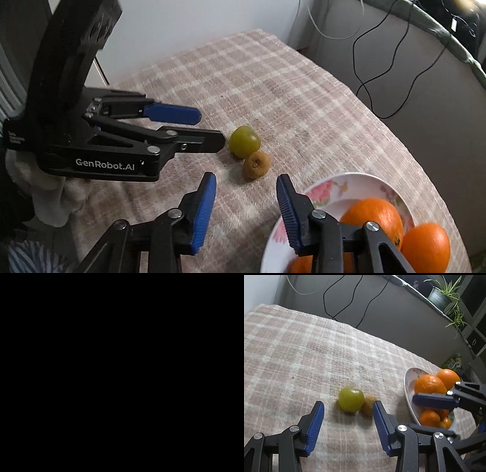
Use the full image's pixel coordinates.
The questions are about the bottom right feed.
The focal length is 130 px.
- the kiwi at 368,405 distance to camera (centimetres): 16.4
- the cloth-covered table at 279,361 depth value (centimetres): 15.0
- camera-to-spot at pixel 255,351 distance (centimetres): 13.5
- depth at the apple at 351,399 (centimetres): 15.2
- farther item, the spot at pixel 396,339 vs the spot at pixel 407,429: spot at pixel 396,339
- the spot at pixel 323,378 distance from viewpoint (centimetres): 17.5
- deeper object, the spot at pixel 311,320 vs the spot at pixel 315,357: spot at pixel 311,320
